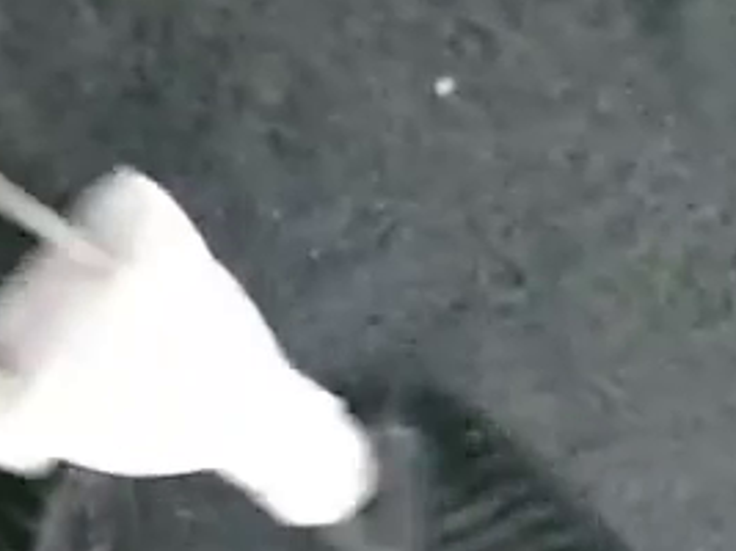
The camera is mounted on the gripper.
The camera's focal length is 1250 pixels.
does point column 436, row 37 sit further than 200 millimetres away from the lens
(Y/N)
N.
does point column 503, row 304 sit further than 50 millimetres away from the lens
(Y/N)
Y.
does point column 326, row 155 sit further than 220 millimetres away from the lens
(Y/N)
N.
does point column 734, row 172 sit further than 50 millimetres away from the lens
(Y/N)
Y.
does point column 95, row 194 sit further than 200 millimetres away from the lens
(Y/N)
N.
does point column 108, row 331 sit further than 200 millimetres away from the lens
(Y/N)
N.
